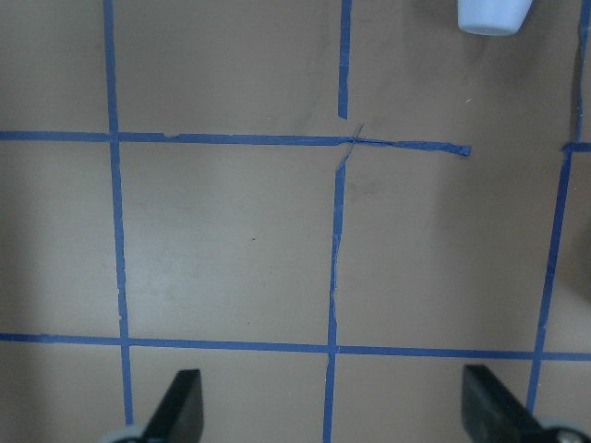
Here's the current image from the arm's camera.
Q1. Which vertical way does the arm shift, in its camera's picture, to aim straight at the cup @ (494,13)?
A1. Up.

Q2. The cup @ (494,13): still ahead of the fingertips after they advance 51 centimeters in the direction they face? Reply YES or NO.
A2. NO.

